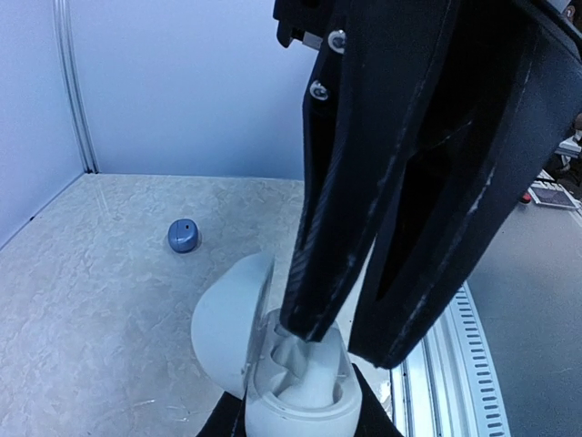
In camera coordinates, the point at (158, 374) has a depth of 30 cm.
Relative to the camera, the point at (139, 66) sits at a depth of 62 cm.
The Euclidean distance from the point at (494, 173) to the point at (27, 260) measures 65 cm.
